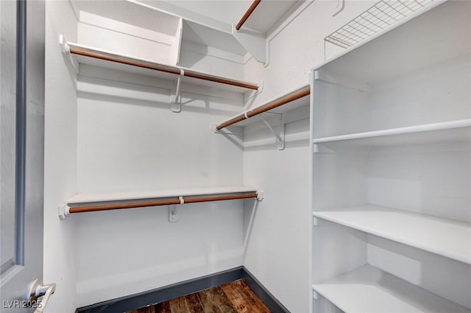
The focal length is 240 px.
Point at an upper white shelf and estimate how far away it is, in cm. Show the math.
Position in the image: (151, 68)
Edges: (64, 49), (255, 89)
Apparent size = √((255 - 64)² + (89 - 49)²) = 195 px
Physical size ≈ 132.0 cm
Distance = focal length · physical size / apparent size = 240 · 132.0 / 195 = 162.5 cm
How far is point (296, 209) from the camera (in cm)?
163.7
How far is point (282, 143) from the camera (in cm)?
173.7
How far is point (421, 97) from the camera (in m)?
1.071
